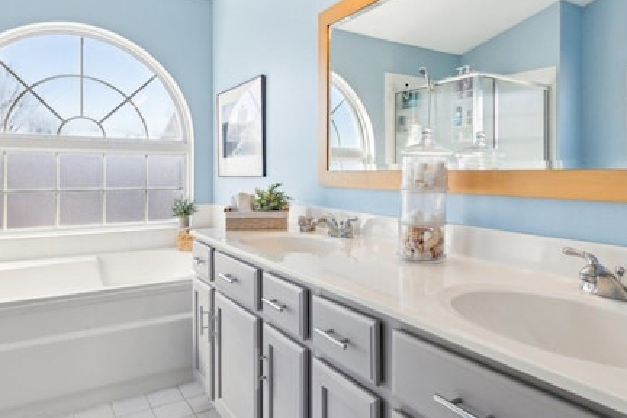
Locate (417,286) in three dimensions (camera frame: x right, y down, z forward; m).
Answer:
(0.26, 0.19, 1.05)

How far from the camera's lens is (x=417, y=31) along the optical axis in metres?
1.53

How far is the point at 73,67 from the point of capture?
3065 millimetres

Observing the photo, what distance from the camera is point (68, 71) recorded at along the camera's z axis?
3059mm

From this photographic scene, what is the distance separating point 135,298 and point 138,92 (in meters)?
1.78

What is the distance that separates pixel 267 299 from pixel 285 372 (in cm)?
23

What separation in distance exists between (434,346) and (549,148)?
676 mm

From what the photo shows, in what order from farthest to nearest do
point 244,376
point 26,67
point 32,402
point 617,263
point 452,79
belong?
1. point 26,67
2. point 32,402
3. point 244,376
4. point 452,79
5. point 617,263

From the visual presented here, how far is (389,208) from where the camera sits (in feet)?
5.75

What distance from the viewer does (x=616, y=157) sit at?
101 cm

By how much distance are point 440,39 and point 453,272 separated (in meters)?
0.82

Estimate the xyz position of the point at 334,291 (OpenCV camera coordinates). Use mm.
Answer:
(55, 205, 1087)

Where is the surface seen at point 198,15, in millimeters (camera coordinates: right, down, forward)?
(-975, -1650, 3448)

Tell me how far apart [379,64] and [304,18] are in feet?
2.43

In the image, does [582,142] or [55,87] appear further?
[55,87]

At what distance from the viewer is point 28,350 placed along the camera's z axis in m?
2.11

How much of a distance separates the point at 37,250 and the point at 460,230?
9.56ft

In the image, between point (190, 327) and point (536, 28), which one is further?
point (190, 327)

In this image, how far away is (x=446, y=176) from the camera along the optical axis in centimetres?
135

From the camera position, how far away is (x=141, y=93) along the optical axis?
333 cm

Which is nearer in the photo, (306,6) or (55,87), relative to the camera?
(306,6)

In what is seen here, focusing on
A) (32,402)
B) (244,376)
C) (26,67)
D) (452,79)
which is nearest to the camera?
(452,79)

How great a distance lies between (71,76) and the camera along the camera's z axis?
3075 millimetres
